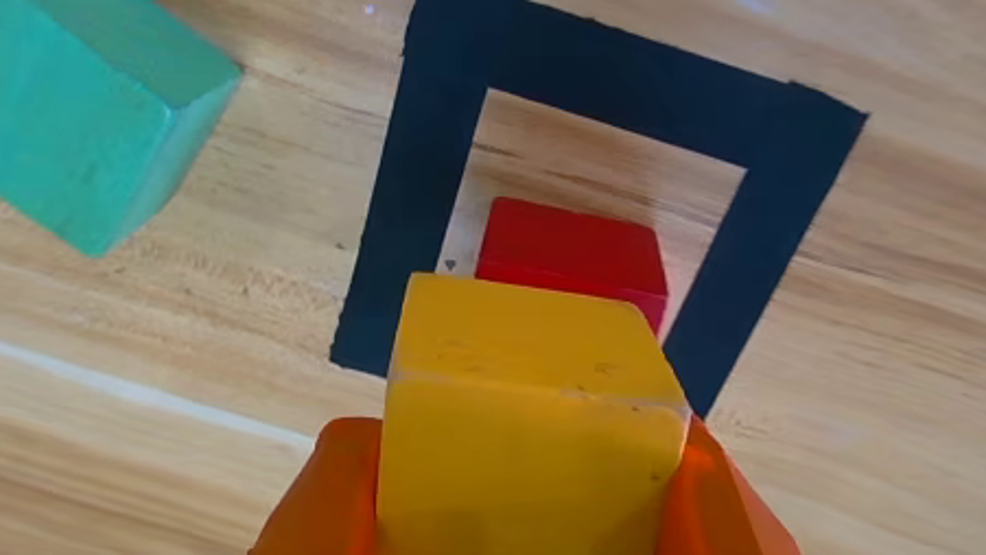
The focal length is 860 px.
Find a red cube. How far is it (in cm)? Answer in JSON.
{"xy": [538, 245], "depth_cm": 18.3}
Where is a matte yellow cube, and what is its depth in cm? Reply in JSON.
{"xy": [538, 414], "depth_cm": 11.8}
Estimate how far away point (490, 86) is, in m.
0.193
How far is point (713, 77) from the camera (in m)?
0.187
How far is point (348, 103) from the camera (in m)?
0.199
